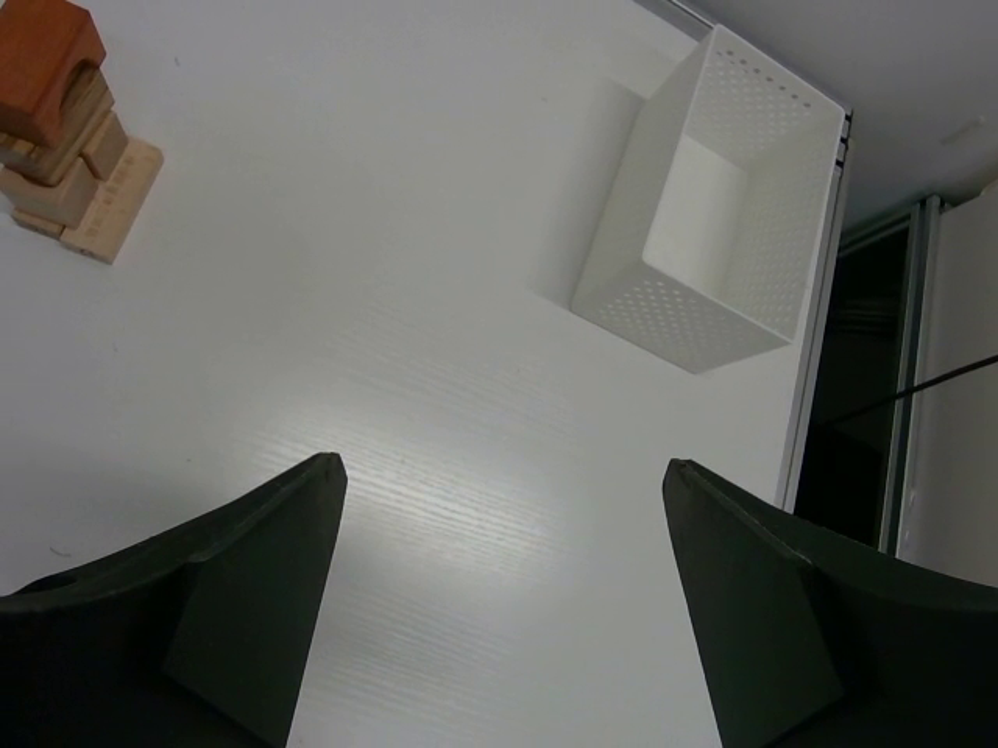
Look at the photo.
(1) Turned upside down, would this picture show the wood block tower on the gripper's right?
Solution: yes
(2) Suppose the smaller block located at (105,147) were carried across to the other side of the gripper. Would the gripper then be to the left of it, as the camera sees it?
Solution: yes
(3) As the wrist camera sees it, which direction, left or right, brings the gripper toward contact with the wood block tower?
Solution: left
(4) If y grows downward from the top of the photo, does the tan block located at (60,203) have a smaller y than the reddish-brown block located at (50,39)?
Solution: no
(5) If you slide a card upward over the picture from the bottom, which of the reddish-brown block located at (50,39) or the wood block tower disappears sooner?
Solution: the wood block tower
